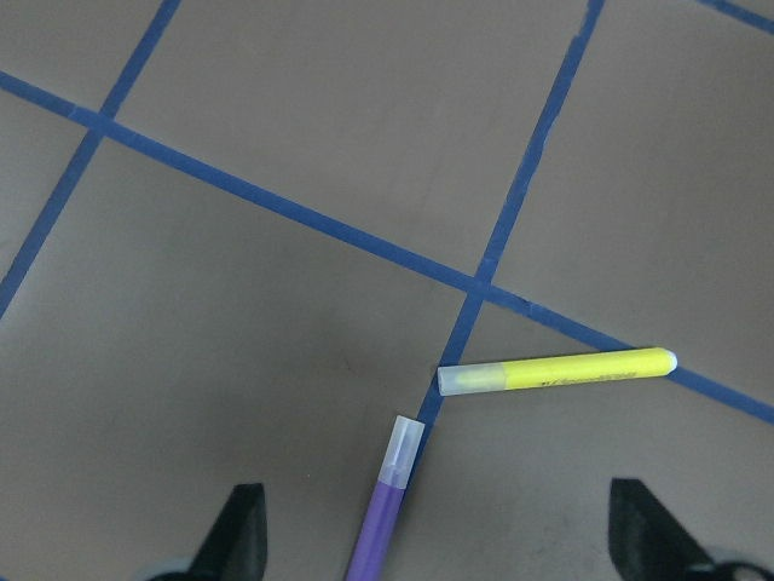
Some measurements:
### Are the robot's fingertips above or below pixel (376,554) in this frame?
The robot's fingertips appear above pixel (376,554) in the frame.

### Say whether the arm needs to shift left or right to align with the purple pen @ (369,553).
The purple pen is positioned to the gripper's left.

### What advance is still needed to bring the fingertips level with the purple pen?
The axial distance from the jaws to the purple pen is 116 mm.

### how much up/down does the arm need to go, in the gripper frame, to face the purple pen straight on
To line the gripper up with the purple pen in its own frame, it must move 89 mm down.

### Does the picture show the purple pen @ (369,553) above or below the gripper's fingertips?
In the picture, the purple pen @ (369,553) is below the gripper's fingertips.

